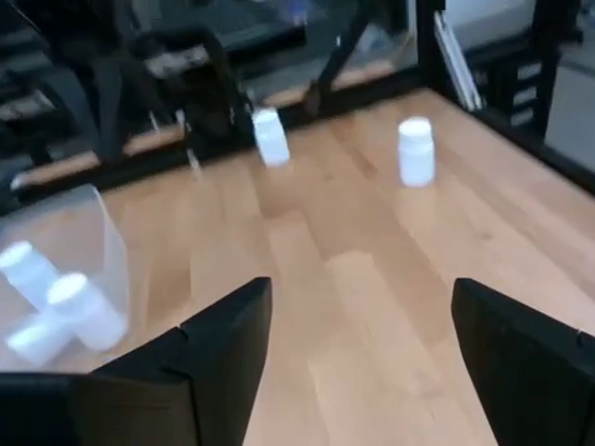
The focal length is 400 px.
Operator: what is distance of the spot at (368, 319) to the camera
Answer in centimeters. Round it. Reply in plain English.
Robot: It's roughly 35cm from the lens.
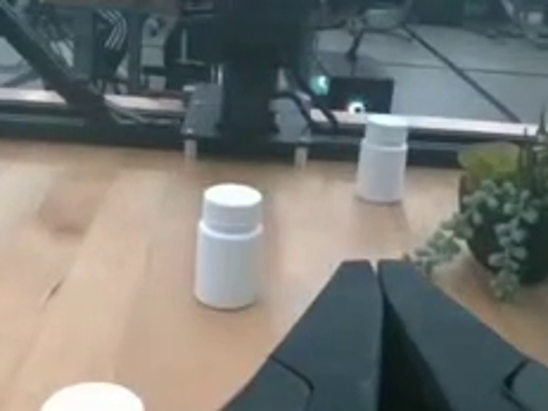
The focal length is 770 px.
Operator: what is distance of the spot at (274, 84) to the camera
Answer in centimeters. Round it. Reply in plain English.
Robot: It's roughly 75cm from the lens.
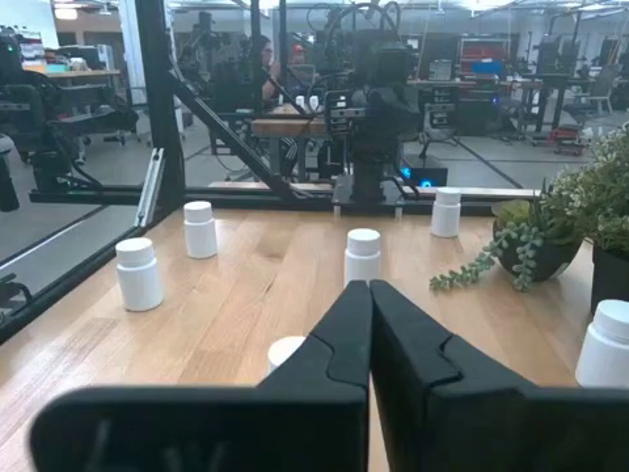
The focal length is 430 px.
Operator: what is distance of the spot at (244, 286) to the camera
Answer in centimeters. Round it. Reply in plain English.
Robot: It's roughly 51cm from the lens.
